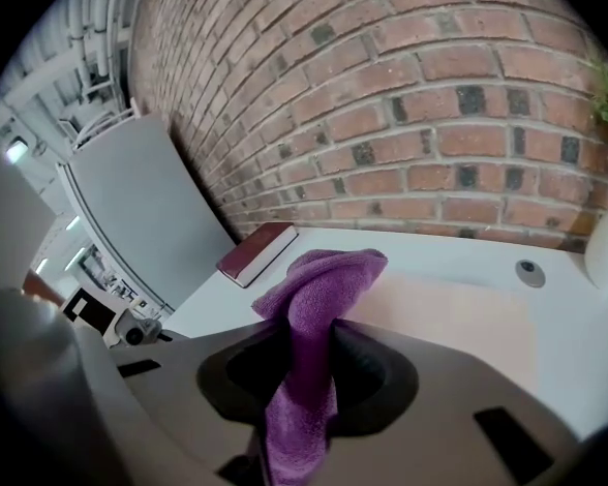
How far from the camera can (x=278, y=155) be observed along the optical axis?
1.243ft

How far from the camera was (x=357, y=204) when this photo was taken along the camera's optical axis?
0.34 meters

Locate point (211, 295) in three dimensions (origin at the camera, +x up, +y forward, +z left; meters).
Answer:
(-0.152, 0.407, 0.270)

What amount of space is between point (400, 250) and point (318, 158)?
260 millimetres

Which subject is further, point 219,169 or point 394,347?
point 219,169

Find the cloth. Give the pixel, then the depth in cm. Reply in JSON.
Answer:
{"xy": [322, 284], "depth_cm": 10.0}

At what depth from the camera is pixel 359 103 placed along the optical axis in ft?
0.66

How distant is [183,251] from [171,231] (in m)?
0.12

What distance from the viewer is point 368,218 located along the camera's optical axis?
13.64 inches

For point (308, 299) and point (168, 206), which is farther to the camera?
point (168, 206)

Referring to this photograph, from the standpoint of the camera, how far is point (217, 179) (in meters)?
0.67

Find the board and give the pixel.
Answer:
(461,315)

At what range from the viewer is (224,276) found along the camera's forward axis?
1.473 ft

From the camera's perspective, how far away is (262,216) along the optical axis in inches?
24.87

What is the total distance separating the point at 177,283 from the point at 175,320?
0.38 meters

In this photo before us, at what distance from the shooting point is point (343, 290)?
10.2 centimetres

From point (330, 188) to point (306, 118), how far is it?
16.5 cm

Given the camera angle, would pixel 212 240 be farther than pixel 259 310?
Yes

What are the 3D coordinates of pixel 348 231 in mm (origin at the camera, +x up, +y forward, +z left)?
(30, 388, -115)
